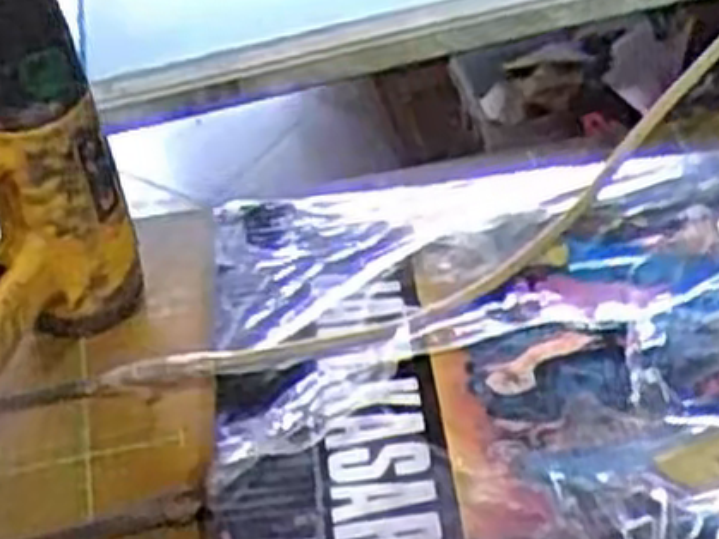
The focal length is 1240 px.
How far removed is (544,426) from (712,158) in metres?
0.243

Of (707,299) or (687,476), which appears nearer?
(687,476)

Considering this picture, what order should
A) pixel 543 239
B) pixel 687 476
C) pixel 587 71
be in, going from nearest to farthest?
pixel 687 476 < pixel 543 239 < pixel 587 71

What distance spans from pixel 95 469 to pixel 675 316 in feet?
1.067

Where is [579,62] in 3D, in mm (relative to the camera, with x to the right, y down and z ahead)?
(287, -270, 1622)

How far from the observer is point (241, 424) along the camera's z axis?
64.4 centimetres

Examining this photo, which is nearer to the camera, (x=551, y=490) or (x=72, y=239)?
(x=551, y=490)

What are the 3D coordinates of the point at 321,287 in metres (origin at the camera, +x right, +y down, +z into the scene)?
(-0.022, 0.010, 0.718)

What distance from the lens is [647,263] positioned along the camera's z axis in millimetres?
719

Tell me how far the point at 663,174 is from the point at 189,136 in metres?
1.414

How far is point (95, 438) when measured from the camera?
2.199 feet

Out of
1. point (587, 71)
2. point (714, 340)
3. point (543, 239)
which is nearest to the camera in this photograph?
point (714, 340)

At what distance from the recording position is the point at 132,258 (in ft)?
2.313

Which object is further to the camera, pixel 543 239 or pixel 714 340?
pixel 543 239

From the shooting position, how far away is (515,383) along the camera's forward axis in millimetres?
667

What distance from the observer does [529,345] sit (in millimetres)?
685

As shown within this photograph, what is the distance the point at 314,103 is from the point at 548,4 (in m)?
1.223

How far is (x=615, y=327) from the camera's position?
684mm

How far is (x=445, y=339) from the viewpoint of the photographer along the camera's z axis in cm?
68.3

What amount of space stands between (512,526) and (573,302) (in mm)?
157

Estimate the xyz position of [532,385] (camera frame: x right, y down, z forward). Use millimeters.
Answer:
(93, 62, 666)

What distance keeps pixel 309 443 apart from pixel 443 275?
14.4cm

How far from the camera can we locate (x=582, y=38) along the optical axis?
5.207ft
